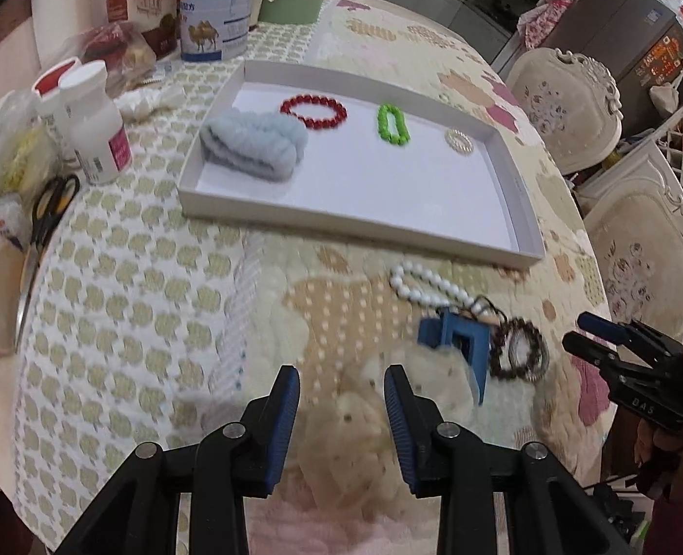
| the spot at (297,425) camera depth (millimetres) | 175 |
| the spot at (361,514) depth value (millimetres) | 157 |
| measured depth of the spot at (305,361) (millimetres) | 192 |
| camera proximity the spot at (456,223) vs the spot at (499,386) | spot at (499,386) |
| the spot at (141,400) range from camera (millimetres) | 150 |
